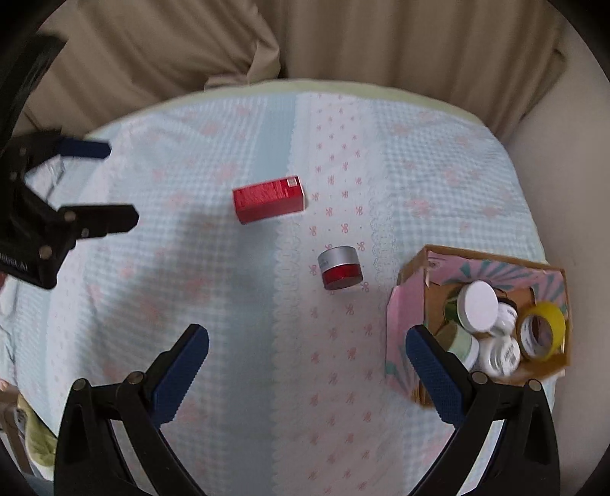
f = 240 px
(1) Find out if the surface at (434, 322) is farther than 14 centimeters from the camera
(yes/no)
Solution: yes
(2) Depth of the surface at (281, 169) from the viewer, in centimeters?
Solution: 38.5 centimeters
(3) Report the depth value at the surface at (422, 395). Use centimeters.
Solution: 17.8 centimeters
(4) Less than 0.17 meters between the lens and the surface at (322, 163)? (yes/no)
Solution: no
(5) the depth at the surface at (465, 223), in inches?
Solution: 13.2 inches
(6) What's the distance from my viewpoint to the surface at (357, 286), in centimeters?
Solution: 31.1 centimeters
